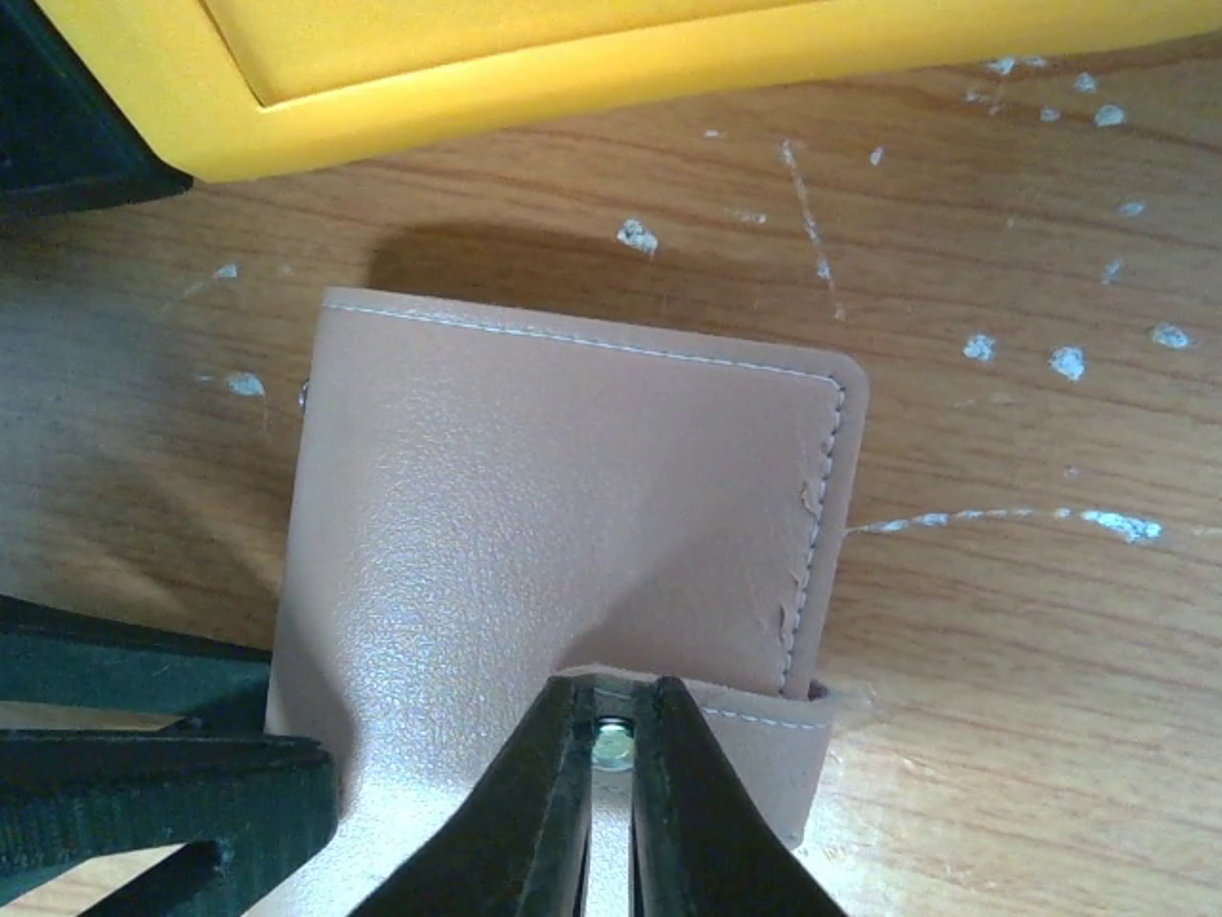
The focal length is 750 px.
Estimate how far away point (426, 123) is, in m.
0.082
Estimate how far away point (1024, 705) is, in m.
0.111
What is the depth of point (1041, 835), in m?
0.113
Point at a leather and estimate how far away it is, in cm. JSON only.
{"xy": [541, 495], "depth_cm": 9.9}
